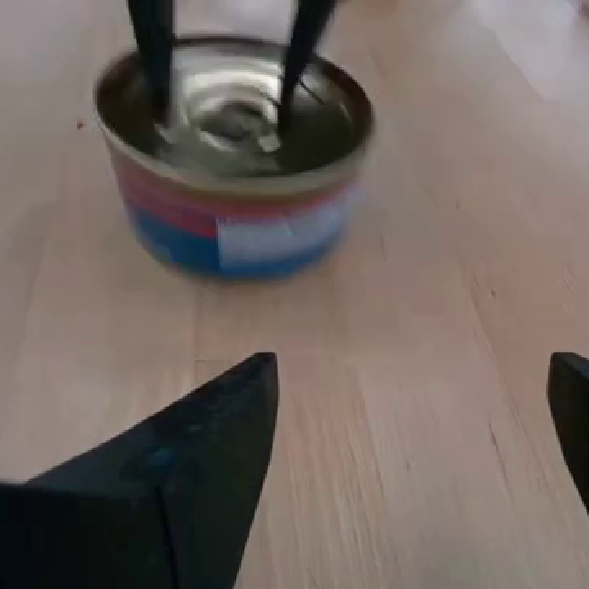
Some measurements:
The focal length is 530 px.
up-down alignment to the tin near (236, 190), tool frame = Up 31 millimetres
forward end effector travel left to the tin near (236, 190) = 51 millimetres
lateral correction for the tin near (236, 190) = Left
